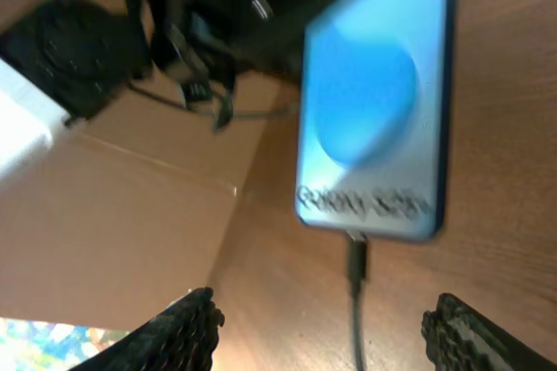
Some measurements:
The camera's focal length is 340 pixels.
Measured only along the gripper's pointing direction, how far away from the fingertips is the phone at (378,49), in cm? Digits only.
6.8

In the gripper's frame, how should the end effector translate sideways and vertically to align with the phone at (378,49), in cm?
2.0 right; 6.5 up

